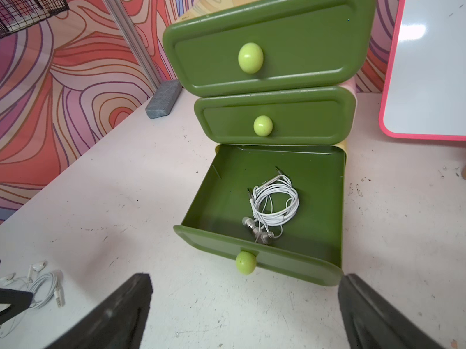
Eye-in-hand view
Input: Relative to the hand, does the open drawer seen at (319, 224) fall on the left or right?
A. left B. right
Output: B.
Input: How far sideways must you move the gripper to be aligned with the whiteboard seen at (462, 69)?
A. 23.8 cm right B. 23.8 cm left
Output: A.
Input: How much approach distance remains between the fingertips and the open drawer seen at (319, 224)?
A. 9.1 cm B. 40.3 cm C. 14.9 cm D. 24.5 cm
Output: C.
Input: In the gripper's own coordinates, how far up or down is the whiteboard seen at (462, 69) from its approach axis?
A. 8.8 cm down B. 8.8 cm up
Output: B.
